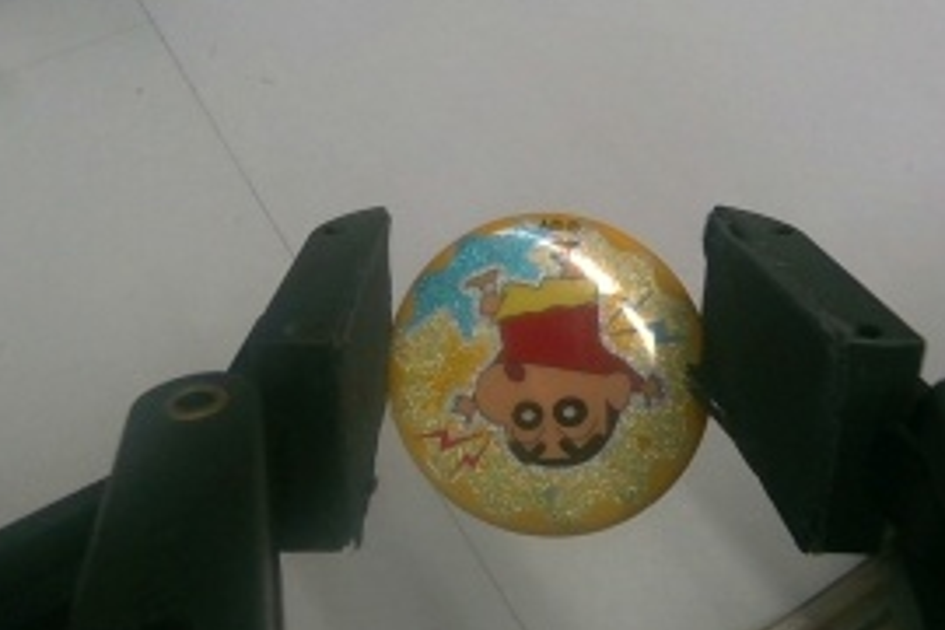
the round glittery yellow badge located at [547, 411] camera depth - 8 cm.
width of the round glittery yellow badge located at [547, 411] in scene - 3 cm.
